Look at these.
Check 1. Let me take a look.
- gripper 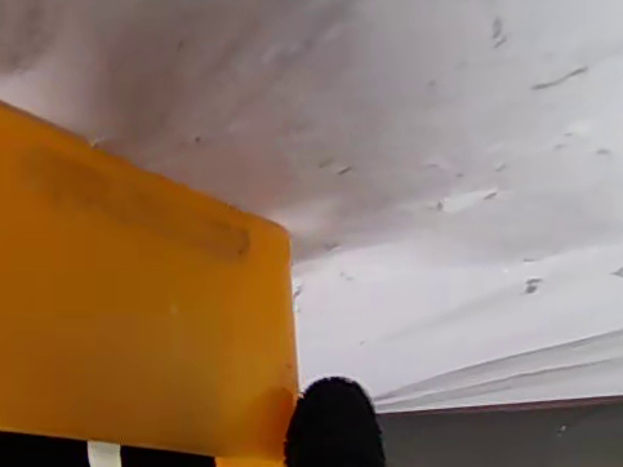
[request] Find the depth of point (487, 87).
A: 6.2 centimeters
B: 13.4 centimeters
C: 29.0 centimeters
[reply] B
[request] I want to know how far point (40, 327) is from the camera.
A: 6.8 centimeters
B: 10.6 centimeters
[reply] B
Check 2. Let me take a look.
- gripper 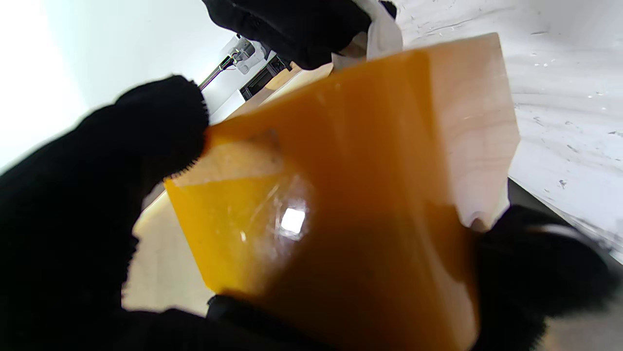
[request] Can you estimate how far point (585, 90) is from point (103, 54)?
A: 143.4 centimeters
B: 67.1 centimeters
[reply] A
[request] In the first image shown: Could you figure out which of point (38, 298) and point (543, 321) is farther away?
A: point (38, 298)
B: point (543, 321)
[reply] B
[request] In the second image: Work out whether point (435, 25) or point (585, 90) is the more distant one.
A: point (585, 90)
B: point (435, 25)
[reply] B
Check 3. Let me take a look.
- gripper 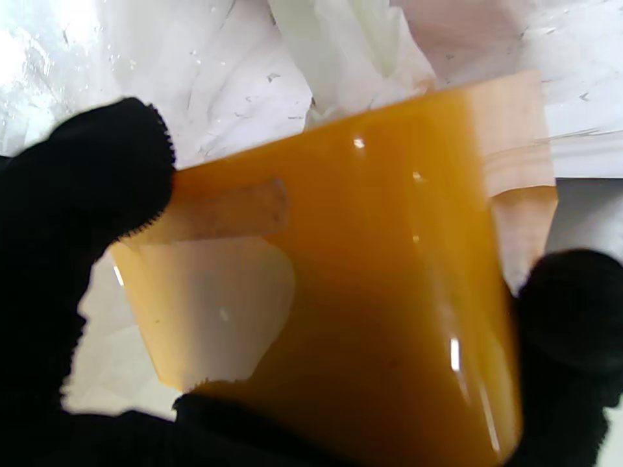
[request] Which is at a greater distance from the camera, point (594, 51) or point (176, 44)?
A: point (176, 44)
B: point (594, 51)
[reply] A
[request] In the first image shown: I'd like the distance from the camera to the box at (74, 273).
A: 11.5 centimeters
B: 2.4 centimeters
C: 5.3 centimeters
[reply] A
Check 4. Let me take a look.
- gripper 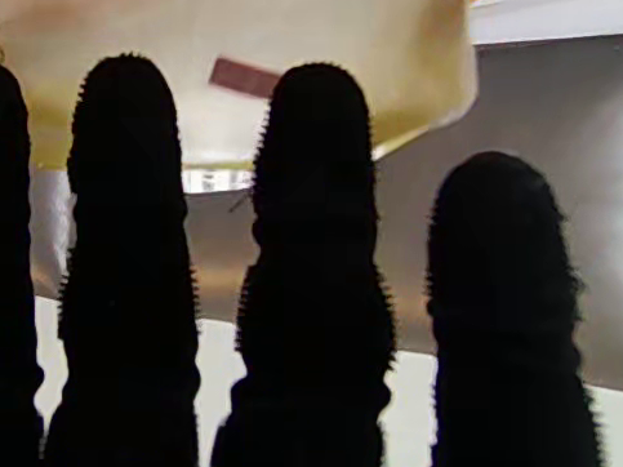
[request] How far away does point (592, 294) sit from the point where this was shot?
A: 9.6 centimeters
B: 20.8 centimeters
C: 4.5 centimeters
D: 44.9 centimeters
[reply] D
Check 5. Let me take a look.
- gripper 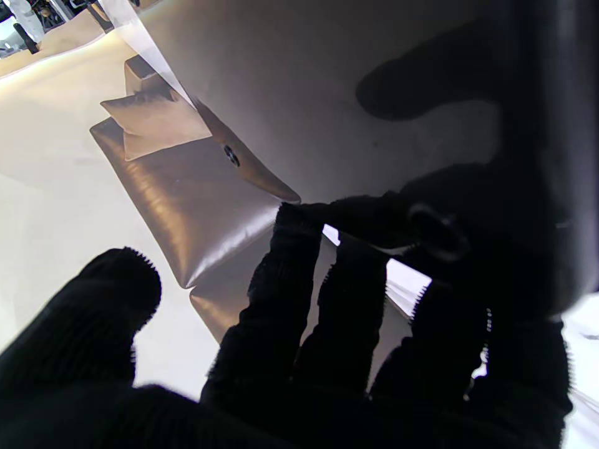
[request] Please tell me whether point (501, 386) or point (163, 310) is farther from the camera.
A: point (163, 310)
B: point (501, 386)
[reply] A
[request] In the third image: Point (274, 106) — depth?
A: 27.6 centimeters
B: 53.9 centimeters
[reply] A
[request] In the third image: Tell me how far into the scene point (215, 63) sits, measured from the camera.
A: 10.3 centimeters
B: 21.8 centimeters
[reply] B
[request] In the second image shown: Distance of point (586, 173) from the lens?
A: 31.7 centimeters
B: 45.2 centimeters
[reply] A
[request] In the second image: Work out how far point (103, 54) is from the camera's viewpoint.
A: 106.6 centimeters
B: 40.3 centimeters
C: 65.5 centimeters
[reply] A
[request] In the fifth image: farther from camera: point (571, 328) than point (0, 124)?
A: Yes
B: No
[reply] B
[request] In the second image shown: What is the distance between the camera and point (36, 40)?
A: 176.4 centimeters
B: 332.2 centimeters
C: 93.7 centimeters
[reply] C
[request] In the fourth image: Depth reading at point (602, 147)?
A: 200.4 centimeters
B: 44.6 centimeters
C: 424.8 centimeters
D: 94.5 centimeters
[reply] B
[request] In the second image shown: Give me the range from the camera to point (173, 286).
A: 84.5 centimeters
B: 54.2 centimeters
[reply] A
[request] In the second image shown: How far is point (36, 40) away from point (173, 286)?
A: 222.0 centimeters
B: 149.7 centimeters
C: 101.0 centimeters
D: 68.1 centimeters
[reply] C
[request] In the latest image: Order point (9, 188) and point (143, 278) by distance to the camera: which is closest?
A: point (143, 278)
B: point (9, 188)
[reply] A
